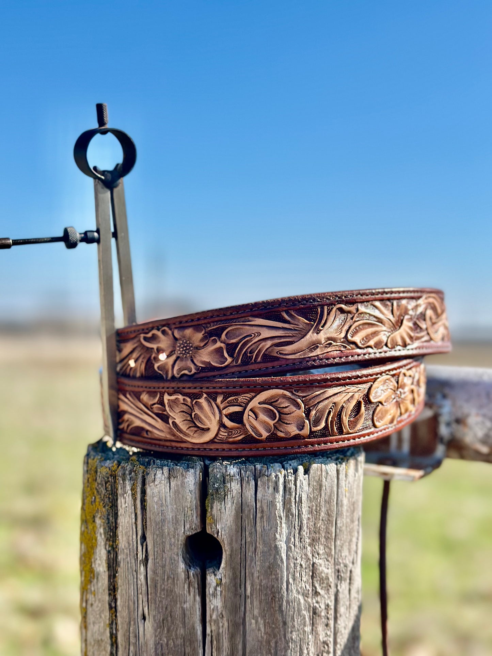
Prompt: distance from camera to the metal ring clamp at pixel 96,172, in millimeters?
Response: 341 mm

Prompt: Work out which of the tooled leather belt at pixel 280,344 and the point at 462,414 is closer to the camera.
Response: The tooled leather belt at pixel 280,344

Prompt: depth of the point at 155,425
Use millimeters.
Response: 331 mm

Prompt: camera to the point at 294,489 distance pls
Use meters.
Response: 0.301 m

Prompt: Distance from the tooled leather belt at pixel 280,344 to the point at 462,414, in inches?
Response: 6.1 in

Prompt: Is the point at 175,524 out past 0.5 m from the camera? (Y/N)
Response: N

